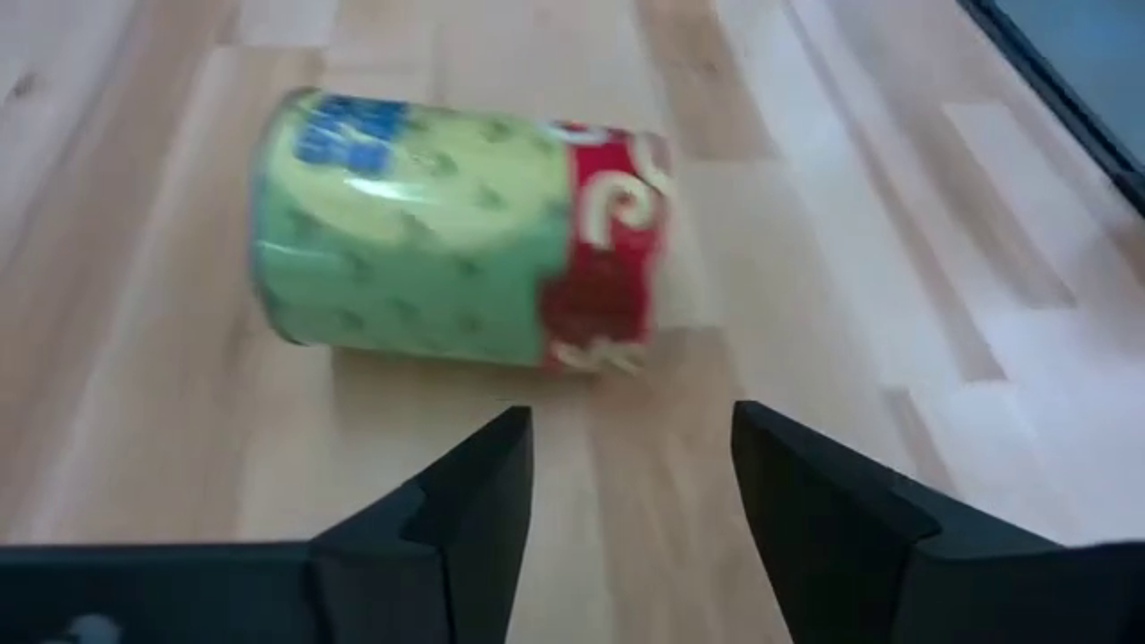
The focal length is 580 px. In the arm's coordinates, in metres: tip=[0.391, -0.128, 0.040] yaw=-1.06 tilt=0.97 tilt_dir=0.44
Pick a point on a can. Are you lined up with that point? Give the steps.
Can: pixel (458, 226)
Spot straight below the gripper: (598, 511)
Offset right in the picture ≈ -0.035 m
Offset up in the picture ≈ 0.037 m
Picture right, in the arm's axes = (cos(yaw), sin(yaw)) = (cos(-1.06), sin(-1.06)) = (0.489, -0.872)
Picture up, in the arm's axes = (-sin(yaw), cos(yaw)) = (0.872, 0.489)
Move = offset right × picture right + offset up × picture up = -0.035 × (0.489, -0.872) + 0.037 × (0.872, 0.489) = (0.015, 0.049) m
New position = tip + move = (0.391, -0.128) + (0.015, 0.049) = (0.406, -0.079) m
Distance to move = √(0.015² + 0.049²) = 0.051 m
Lined up (within 0.02 m)? 0.051 ≥ 0.02, so no
